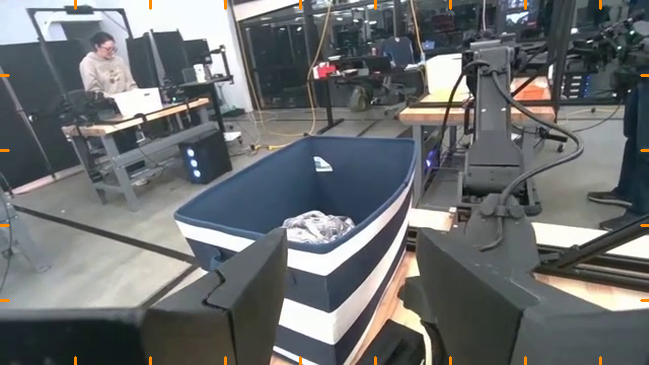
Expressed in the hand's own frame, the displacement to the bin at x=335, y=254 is 0.2 cm to the left, 14.5 cm down and 22.8 cm forward.
